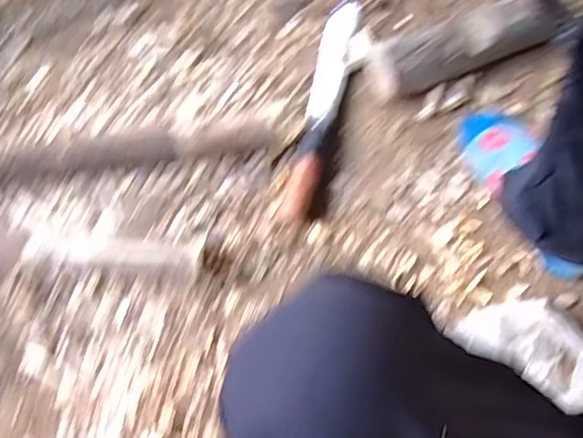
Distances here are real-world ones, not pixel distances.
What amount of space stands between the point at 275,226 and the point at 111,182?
8.56 inches

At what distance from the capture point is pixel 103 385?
681mm

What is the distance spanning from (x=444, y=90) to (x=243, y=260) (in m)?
0.350

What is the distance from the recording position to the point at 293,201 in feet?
2.313

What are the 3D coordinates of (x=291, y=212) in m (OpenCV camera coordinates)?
(0.001, -0.008, 0.707)

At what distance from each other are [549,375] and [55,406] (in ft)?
1.836

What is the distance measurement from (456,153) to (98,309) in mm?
486

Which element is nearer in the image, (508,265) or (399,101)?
(508,265)

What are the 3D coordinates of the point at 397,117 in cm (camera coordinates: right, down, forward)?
(14.4, -13.8, 78.2)

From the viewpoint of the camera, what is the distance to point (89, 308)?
0.708 metres

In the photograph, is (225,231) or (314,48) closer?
(225,231)

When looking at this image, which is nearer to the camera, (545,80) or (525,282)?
(525,282)

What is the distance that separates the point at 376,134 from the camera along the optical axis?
0.776 meters

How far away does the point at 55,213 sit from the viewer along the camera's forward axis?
744 mm

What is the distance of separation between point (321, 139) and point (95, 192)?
29.8 cm

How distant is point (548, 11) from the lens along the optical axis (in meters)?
0.751

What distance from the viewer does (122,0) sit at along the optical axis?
835 mm

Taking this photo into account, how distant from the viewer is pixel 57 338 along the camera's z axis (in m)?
0.701

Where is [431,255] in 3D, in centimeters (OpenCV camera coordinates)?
(17.3, 4.4, 70.7)

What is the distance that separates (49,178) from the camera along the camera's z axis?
0.745 m

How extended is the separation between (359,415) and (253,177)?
0.511 meters
